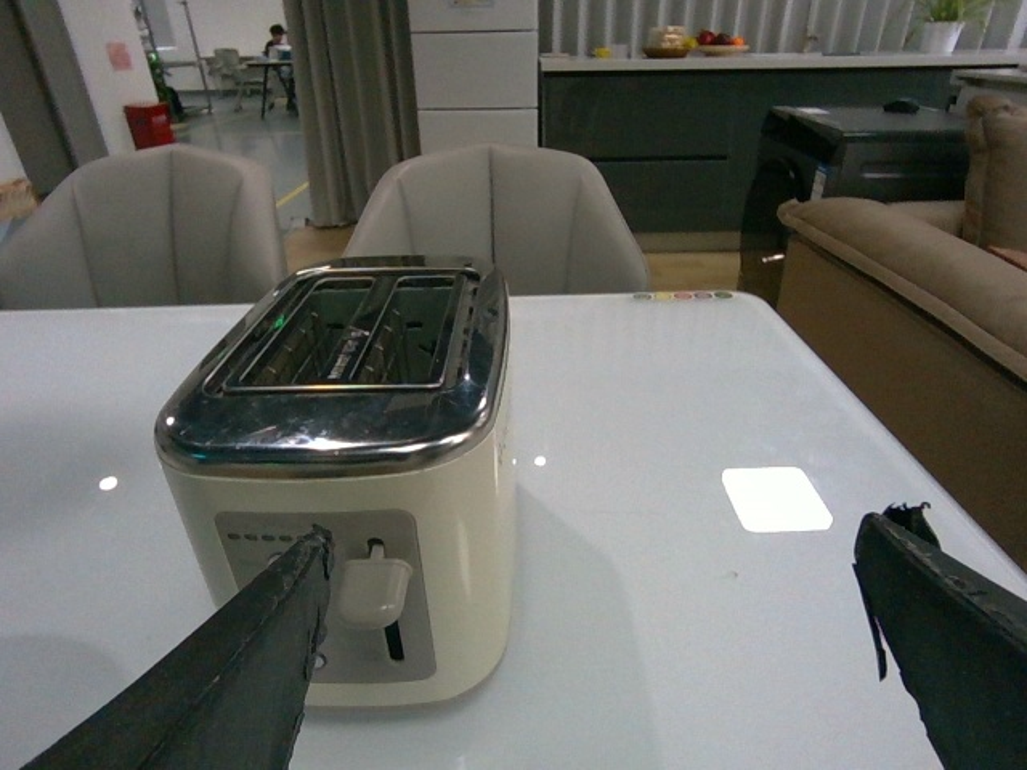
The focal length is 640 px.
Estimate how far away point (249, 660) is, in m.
0.075
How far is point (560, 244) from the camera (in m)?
1.034
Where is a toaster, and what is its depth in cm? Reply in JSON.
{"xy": [345, 483], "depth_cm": 25.6}
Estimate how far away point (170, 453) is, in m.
0.261
